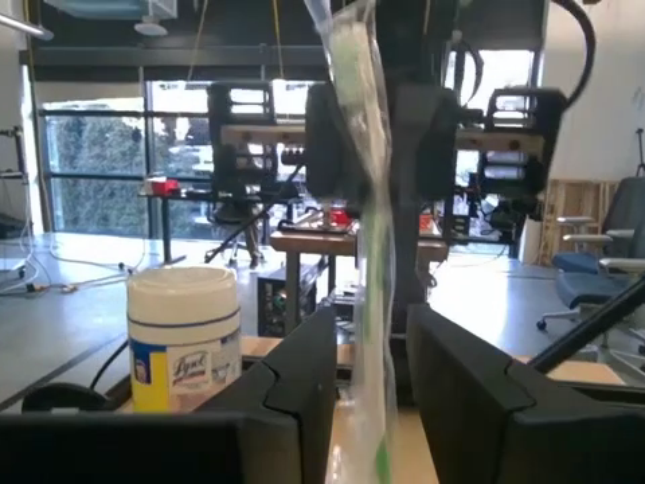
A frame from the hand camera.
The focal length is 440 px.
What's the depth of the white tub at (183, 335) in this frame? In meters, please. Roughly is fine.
0.39 m.
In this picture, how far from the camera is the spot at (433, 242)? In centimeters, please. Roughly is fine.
183 cm.
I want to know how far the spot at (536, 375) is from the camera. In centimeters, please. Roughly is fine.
7 cm.
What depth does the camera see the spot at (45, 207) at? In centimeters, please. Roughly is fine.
498 cm.
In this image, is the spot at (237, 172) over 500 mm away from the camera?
Nope.
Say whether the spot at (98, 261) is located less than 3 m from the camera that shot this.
Nope.
